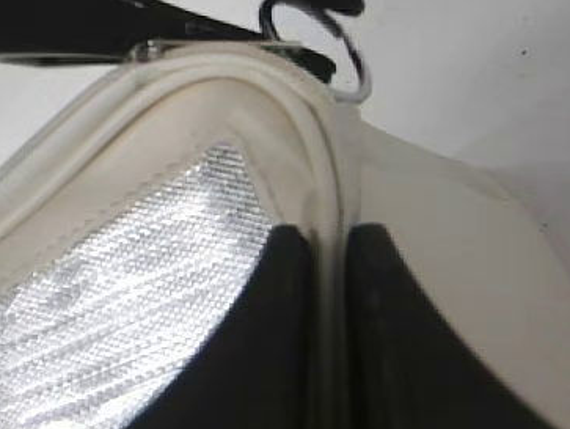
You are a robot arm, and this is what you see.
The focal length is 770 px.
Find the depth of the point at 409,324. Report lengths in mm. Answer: 89 mm
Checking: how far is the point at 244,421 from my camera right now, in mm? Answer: 73 mm
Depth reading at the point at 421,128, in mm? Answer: 234 mm
